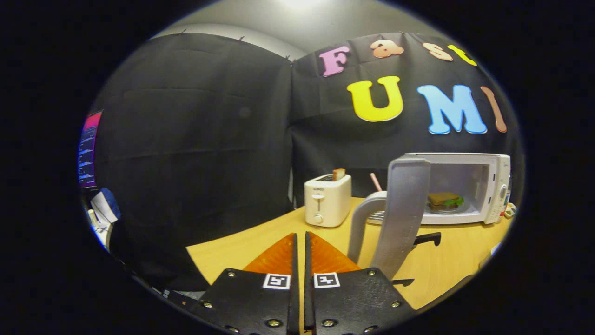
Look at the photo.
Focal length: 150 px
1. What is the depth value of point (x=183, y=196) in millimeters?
548mm.
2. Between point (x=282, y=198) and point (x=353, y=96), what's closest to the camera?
Point (x=353, y=96).
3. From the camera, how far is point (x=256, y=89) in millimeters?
794mm.
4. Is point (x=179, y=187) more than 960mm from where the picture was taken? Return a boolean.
False
